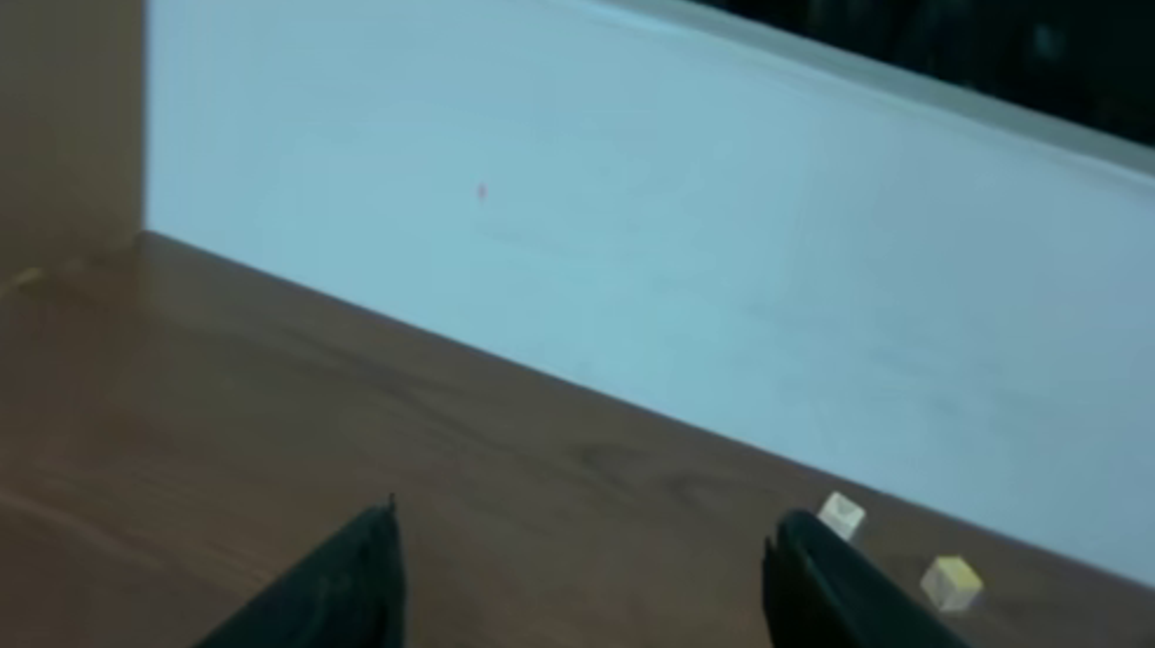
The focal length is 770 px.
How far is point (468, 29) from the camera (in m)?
0.659
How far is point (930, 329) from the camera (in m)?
0.676
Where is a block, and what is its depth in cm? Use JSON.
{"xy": [949, 583], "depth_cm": 62.9}
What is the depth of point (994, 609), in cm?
64.7
